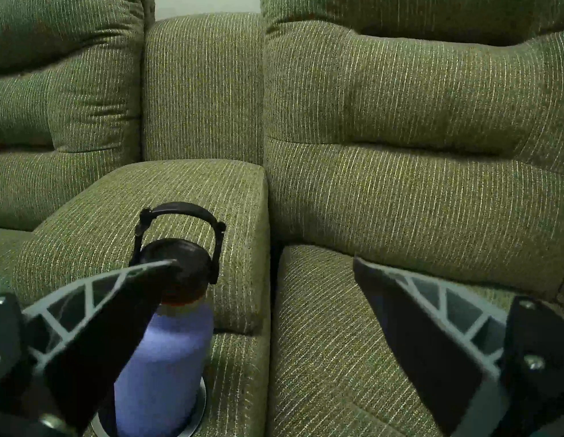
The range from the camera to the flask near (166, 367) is 18.0 centimeters.
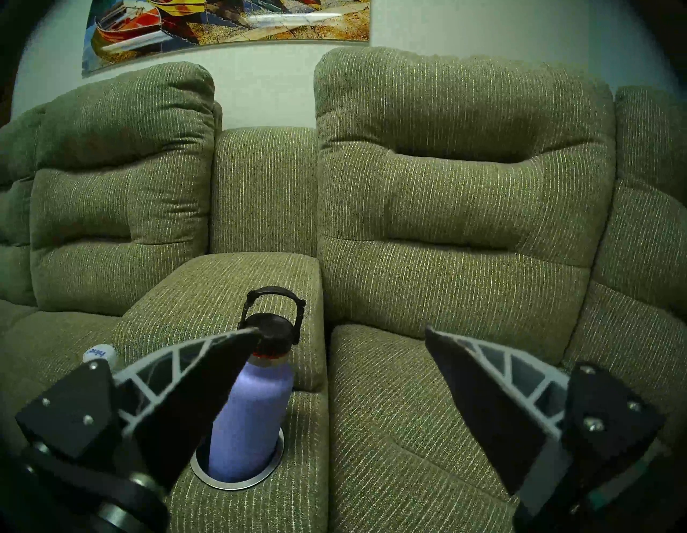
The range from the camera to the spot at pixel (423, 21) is 79.3 centimeters.
